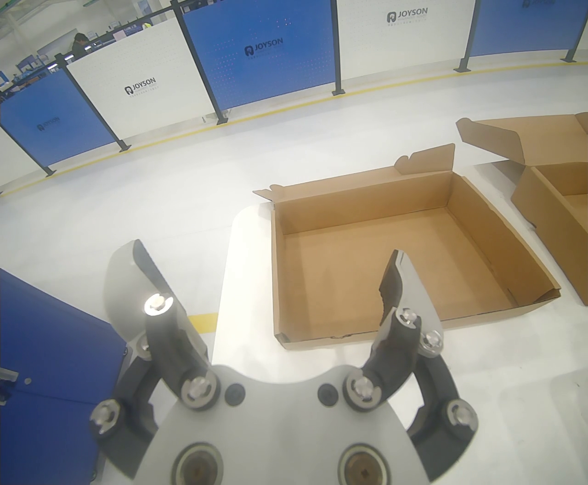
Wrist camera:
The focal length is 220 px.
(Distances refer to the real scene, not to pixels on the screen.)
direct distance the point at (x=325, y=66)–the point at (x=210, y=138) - 158 cm.
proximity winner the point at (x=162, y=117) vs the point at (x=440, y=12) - The point at (x=440, y=12).
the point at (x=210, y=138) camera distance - 261 cm.
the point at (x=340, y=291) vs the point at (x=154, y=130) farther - The point at (x=154, y=130).
